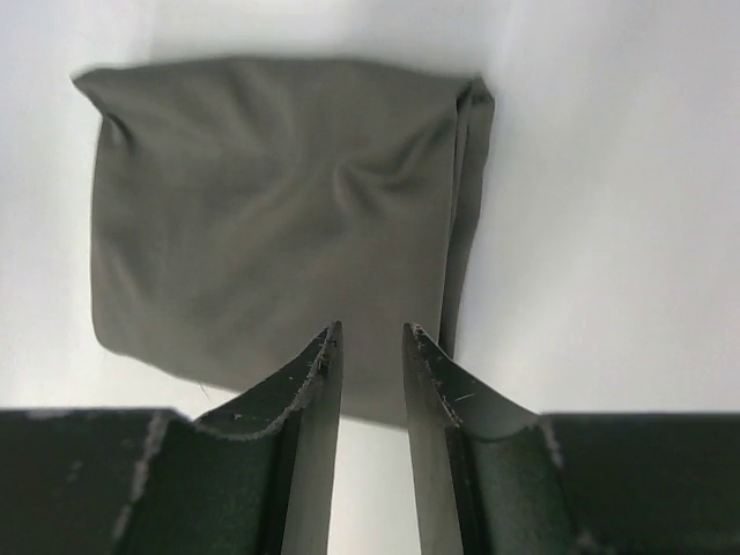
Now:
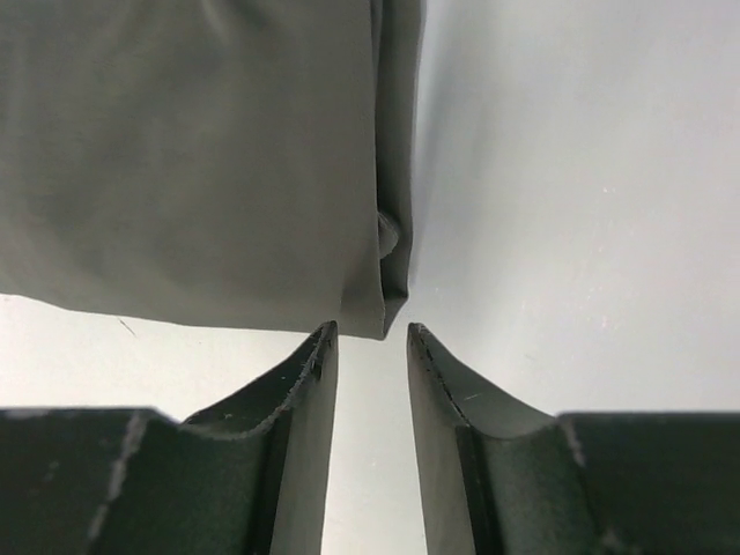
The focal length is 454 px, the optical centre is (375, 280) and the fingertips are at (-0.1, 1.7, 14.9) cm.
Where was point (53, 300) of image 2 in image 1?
[174, 369]
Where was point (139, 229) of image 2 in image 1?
[252, 330]
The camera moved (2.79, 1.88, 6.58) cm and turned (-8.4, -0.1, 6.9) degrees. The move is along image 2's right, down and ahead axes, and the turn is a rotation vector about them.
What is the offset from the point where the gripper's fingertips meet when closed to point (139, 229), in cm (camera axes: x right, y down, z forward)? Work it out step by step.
Match in image 1: (252, 330)
Lens distortion: small
Corrected for the turn = (252, 330) rotated by (8.4, 0.1, -6.9) degrees = (257, 278)
Parallax in x = 257 - 139 = 118 px
Pixels from centre = 257 - 375 = -118 px
Depth = (focal length × move right - pixels from centre × move ahead) / parallax = (454 × 2.79 - (-118) × 6.58) / 118 = (1266.66 - (-776.44)) / 118 = 2043.1 / 118 = 17.3 cm
Right of the camera = (x - centre x) × depth / focal length = (139 - 375) × 17.3 / 454 = -9.0 cm
Down from the camera = (y - centre y) × depth / focal length = (229 - 280) × 17.3 / 454 = -1.9 cm
Offset = (right, down, depth) - fingertips = (-9.0, -1.9, 17.3) - (-0.1, 1.7, 14.9) = (-8.9, -3.6, 2.4) cm
Would the fingertips close on that exact spot? no
